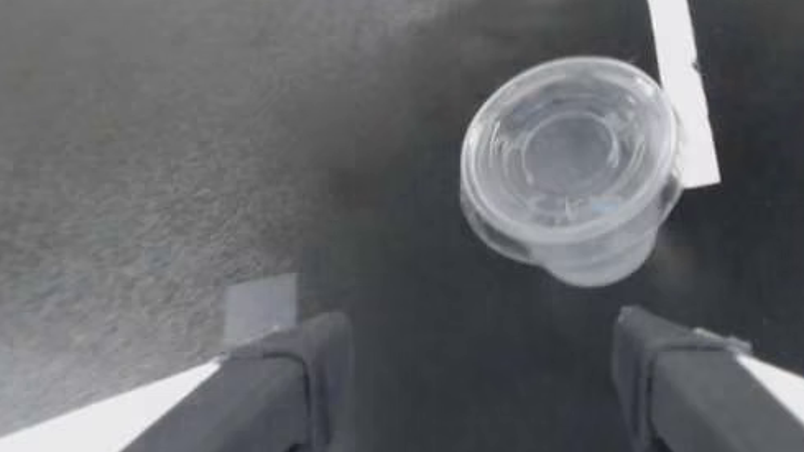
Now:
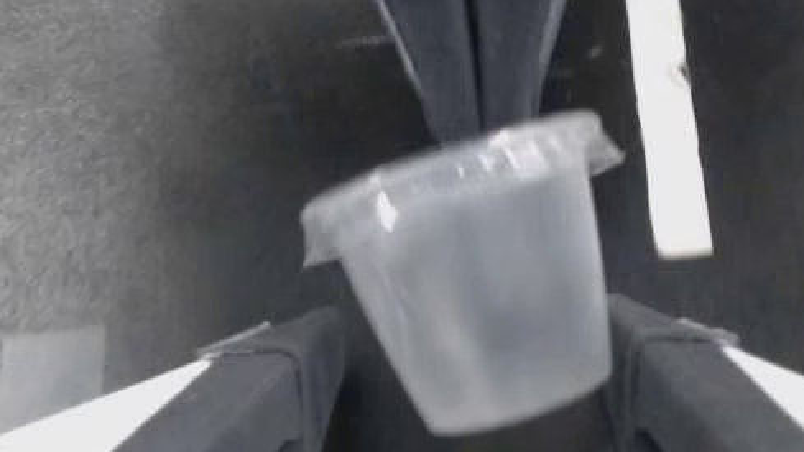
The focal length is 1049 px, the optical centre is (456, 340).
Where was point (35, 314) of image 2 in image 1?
[249, 265]
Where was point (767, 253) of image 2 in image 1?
[759, 178]
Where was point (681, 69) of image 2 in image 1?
[694, 66]
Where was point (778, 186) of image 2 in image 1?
[767, 133]
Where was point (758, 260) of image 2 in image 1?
[754, 182]
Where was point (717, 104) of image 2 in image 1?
[721, 83]
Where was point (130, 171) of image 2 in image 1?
[311, 168]
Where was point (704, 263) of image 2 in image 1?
[716, 193]
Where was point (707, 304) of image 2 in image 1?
[718, 215]
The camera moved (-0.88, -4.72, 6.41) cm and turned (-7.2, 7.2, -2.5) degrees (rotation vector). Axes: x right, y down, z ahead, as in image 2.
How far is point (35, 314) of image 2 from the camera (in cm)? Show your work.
Match in image 1: (249, 265)
Lens distortion: small
With the camera's turn undone = (249, 265) rotated by (7.2, -7.2, 2.5) degrees = (109, 113)
Disparity in y = 113 - 314 = -201 px
Pixels from centre = 113 - 340 = -227 px
Depth = (focal length · move down - pixels from centre · move ahead) / disparity = (1049 · (-4.72) - (-227) · 6.41) / (-201) = (-4951.28 - (-1455.07)) / (-201) = -3496.21 / (-201) = 17.4 cm
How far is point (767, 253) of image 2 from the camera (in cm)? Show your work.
Match in image 1: (759, 178)
Lens distortion: small
With the camera's turn undone = (759, 178) rotated by (7.2, -7.2, 2.5) degrees = (636, 57)
Disparity in y = 57 - 253 = -196 px
Pixels from centre = 57 - 340 = -283 px
Depth = (focal length · move down - pixels from centre · move ahead) / disparity = (1049 · (-4.72) - (-283) · 6.41) / (-196) = (-4951.28 - (-1814.03)) / (-196) = -3137.25 / (-196) = 16.0 cm
